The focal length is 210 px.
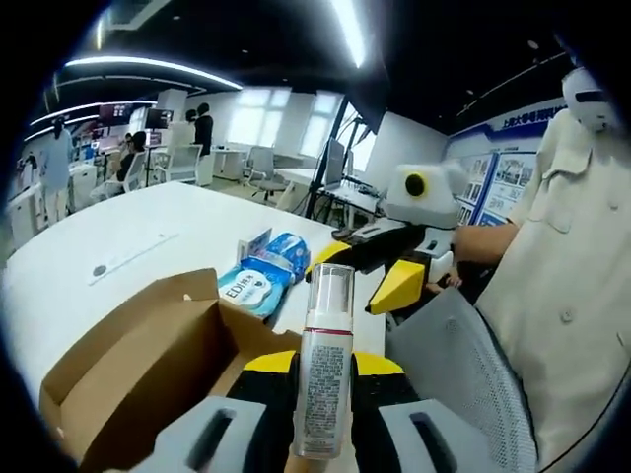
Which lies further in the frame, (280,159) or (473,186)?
(280,159)

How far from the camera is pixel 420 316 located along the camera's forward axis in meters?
0.335

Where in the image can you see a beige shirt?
(567,256)

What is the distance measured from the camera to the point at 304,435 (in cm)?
7.9

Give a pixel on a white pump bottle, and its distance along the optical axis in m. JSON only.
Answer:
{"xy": [324, 375], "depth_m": 0.096}

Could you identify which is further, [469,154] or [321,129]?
[321,129]

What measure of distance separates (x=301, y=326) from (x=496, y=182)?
8.134 feet

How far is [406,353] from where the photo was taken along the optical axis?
12.30 inches

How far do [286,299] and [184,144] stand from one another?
8.684 ft

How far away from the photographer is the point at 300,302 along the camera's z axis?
392 millimetres

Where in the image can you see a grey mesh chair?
[463,384]

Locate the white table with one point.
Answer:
[118,247]

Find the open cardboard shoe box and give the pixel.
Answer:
[138,365]

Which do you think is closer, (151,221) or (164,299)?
(164,299)

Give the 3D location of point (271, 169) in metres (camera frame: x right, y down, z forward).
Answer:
(-0.822, -1.339, 2.914)

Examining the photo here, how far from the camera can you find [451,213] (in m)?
0.172

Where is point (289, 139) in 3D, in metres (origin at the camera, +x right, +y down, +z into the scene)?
(-0.798, -2.625, 4.046)

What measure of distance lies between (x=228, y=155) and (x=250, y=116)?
1.154 metres

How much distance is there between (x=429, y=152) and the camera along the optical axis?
11.603ft

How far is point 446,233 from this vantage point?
0.583 feet

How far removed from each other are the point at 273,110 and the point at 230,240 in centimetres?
478.2

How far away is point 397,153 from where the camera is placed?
3680 mm
